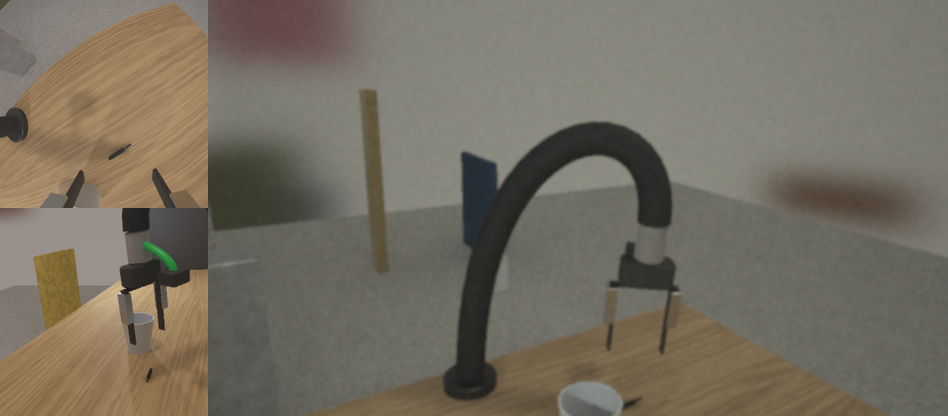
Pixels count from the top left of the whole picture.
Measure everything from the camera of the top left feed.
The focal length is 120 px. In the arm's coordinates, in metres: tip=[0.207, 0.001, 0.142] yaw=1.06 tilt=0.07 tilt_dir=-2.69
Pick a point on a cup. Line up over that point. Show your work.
Cup: pixel (89, 206)
Spot straight below the gripper: (120, 151)
Error right in the image ≈ -0.051 m
Error up in the image ≈ -0.083 m
Image right, in the arm's axes = (cos(yaw), sin(yaw)) = (cos(1.06), sin(1.06)) = (0.489, 0.872)
Image up, in the arm's axes = (-sin(yaw), cos(yaw)) = (-0.872, 0.489)
Move = error right × image right + error up × image up = -0.051 × (0.489, 0.872) + (-0.083) × (-0.872, 0.489) = (0.047, -0.085) m
New position = tip + move = (0.207, 0.001) + (0.047, -0.085) = (0.254, -0.084) m
Length of the move = √(0.047² + (-0.085)²) = 0.097 m
Already lined up (within 0.02 m)? 0.097 ≥ 0.02, so no
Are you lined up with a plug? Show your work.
Plug: pixel (118, 152)
Spot straight below the gripper: (120, 151)
Error right in the image ≈ -0.003 m
Error up in the image ≈ -0.003 m
Image right, in the arm's axes = (cos(yaw), sin(yaw)) = (cos(1.06), sin(1.06)) = (0.489, 0.872)
Image up, in the arm's axes = (-sin(yaw), cos(yaw)) = (-0.872, 0.489)
Move = error right × image right + error up × image up = -0.003 × (0.489, 0.872) + (-0.003) × (-0.872, 0.489) = (0.001, -0.004) m
New position = tip + move = (0.207, 0.001) + (0.001, -0.004) = (0.208, -0.003) m
Length of the move = √(0.001² + (-0.004)²) = 0.004 m
Lined up (within 0.02 m)? 0.004 < 0.02, so yes
